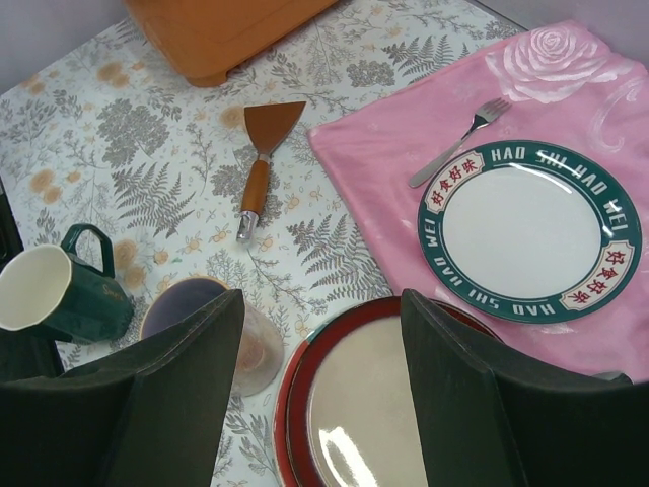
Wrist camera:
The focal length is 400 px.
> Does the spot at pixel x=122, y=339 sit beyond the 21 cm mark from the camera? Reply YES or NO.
YES
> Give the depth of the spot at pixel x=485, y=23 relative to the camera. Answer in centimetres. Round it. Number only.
54
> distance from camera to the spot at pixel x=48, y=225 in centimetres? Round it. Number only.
54
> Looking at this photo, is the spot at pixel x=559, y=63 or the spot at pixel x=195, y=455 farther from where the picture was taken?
spot at pixel x=559, y=63
